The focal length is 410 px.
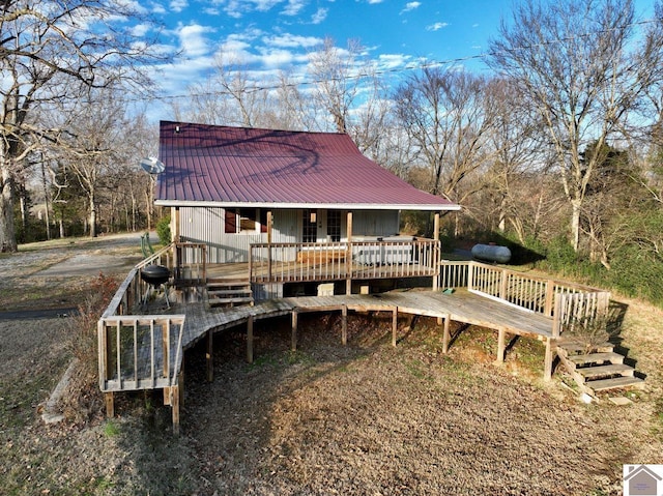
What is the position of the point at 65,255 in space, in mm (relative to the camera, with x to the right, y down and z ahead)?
(-13524, 369, 20641)

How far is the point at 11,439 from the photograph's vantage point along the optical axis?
4.82 meters

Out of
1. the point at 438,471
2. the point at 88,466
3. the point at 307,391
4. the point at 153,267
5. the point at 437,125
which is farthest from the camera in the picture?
the point at 437,125

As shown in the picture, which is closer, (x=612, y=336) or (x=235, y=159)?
(x=612, y=336)

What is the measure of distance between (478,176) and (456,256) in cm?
831

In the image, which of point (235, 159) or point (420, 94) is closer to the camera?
point (235, 159)

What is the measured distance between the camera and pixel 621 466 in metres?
5.56

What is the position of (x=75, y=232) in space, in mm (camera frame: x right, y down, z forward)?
(-21910, -1328, 34656)

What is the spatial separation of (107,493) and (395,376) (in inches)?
208

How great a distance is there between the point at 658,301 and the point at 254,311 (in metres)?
10.8

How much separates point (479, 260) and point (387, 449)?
15296 mm

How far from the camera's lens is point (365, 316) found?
11.4m

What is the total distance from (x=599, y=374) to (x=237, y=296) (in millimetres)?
7560

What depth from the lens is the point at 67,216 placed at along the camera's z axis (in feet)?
111

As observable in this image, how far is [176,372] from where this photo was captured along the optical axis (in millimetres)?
5418

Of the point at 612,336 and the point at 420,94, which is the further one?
the point at 420,94

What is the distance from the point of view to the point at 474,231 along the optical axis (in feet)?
78.6

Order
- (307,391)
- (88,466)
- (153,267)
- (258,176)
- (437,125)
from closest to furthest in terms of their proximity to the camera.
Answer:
1. (88,466)
2. (307,391)
3. (153,267)
4. (258,176)
5. (437,125)

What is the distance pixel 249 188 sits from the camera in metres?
10.9

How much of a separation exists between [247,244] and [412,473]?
29.1 ft

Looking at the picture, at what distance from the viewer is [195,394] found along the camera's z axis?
711 cm

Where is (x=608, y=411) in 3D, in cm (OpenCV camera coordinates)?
(470, 278, 688)

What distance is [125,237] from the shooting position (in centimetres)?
3253
